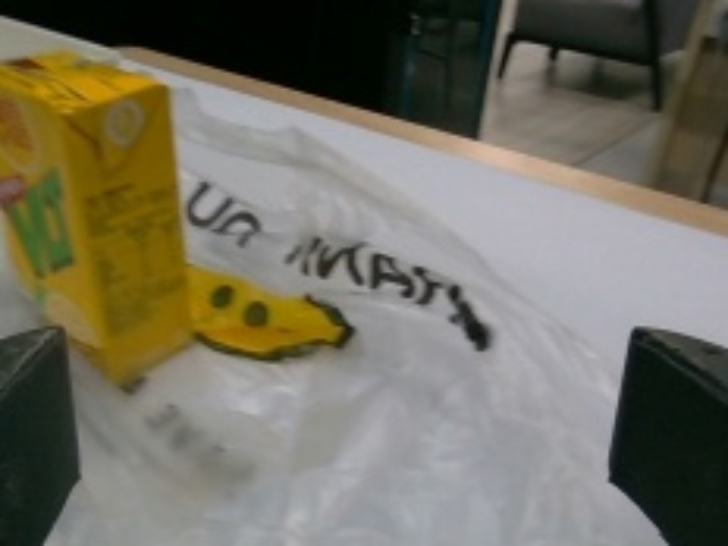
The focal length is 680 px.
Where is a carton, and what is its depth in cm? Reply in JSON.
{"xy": [83, 202], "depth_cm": 21.8}
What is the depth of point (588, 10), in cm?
273.2
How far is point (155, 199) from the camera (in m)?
0.24
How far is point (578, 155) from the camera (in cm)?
237.0
